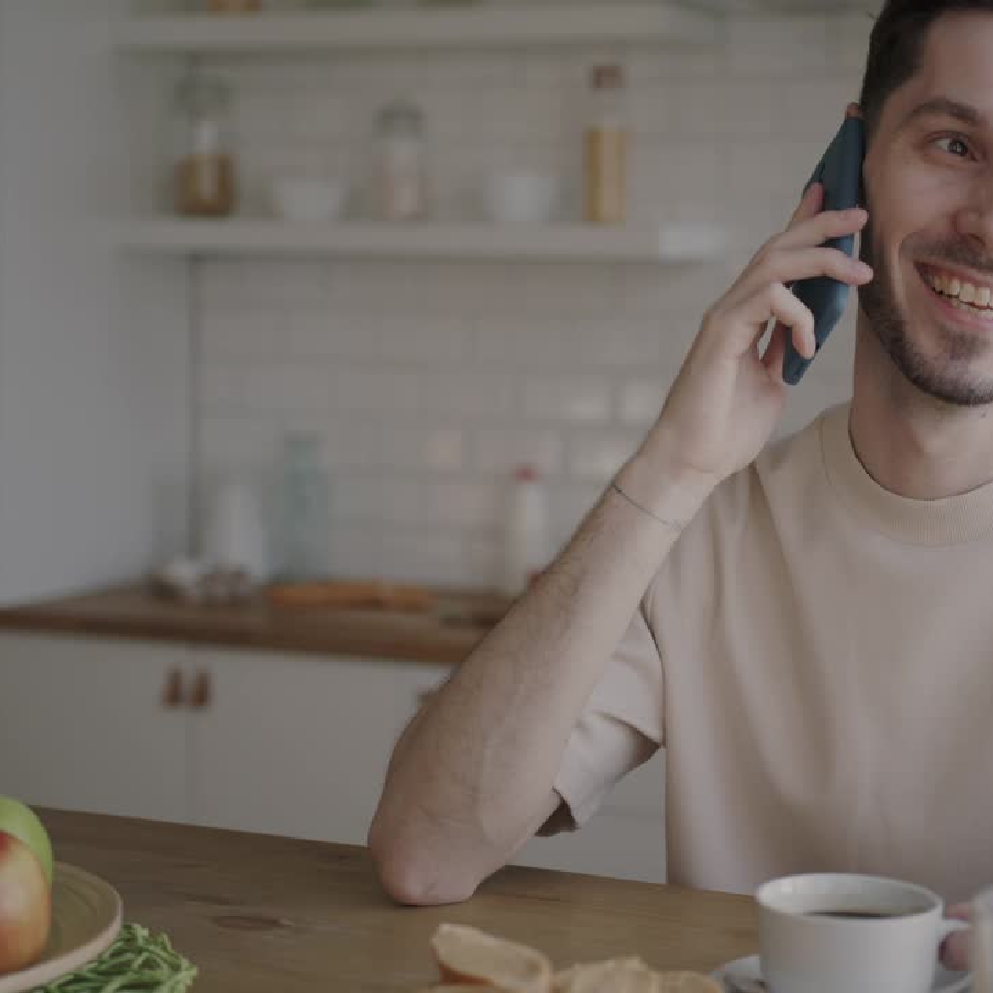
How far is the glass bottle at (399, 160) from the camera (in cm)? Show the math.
Opposite edges: (399, 101), (398, 221)
Physical size ≈ 25.4 cm
Size in the image = √((399 − 398)² + (221 − 101)²) = 120 px
Focal length ≈ 1850 px
Distance = focal length × physical size ÷ size in the image = 1850 × 25.4 ÷ 120 = 391.6 cm
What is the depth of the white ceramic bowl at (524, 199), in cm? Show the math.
Opposite edges: (483, 196), (555, 196)
Physical size ≈ 14.7 cm
Size in the image = 555 − 483 = 72 px
Distance = focal length × physical size ÷ size in the image = 1850 × 14.7 ÷ 72 = 377.7 cm
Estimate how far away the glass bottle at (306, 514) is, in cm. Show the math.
Opposite edges: (303, 433), (303, 578)
Physical size ≈ 32.6 cm
Size in the image = 578 − 433 = 145 px
Distance = focal length × physical size ÷ size in the image = 1850 × 32.6 ÷ 145 = 415.9 cm
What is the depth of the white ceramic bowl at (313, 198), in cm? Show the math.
Opposite edges: (270, 197), (346, 197)
Physical size ≈ 16.3 cm
Size in the image = 346 − 270 = 76 px
Distance = focal length × physical size ÷ size in the image = 1850 × 16.3 ÷ 76 = 396.8 cm
